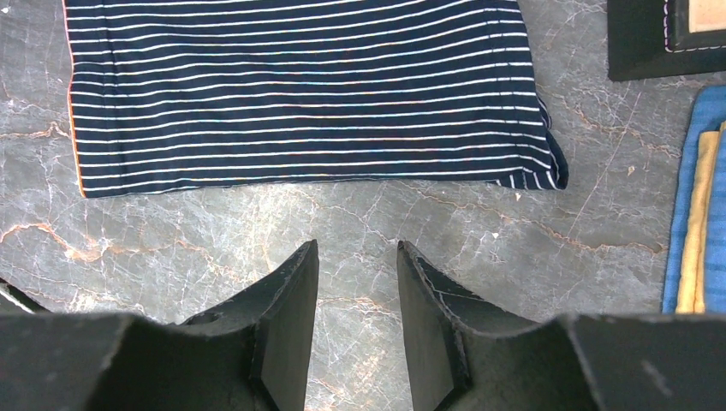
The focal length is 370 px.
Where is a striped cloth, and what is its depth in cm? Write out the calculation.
Position in the image: (235, 92)
Opposite edges: (70, 98), (535, 90)
Span in pixels = √((535 - 70)² + (98 - 90)²) = 465 px
True span ≈ 26.4 cm
Distance = focal length × true span / span in pixels = 370 × 26.4 / 465 = 21.0 cm
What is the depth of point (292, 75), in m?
0.207
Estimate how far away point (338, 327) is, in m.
0.218
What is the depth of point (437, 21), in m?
0.193
